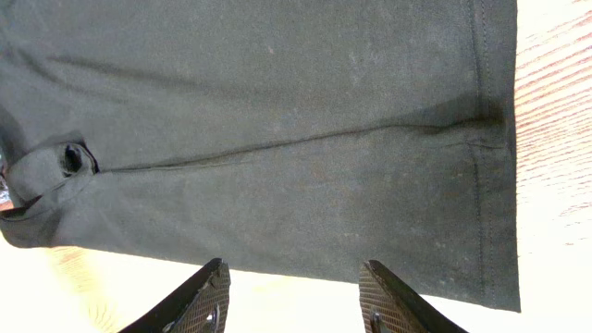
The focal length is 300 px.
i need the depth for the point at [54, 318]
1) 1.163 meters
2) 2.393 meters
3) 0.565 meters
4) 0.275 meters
3
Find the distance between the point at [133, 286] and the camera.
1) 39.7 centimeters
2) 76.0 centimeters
1
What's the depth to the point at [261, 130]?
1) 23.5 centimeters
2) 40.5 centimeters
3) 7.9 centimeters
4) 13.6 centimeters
1
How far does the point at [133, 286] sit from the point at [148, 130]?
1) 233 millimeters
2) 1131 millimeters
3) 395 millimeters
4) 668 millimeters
1
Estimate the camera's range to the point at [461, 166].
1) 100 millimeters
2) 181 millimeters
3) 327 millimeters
2
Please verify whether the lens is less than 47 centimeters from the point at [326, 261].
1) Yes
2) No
1
